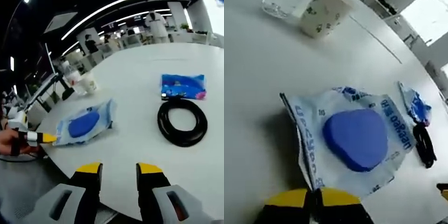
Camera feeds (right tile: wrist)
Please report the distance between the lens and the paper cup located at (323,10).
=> around 205mm
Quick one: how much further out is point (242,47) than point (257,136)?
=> around 27mm
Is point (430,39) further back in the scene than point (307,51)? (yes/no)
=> yes
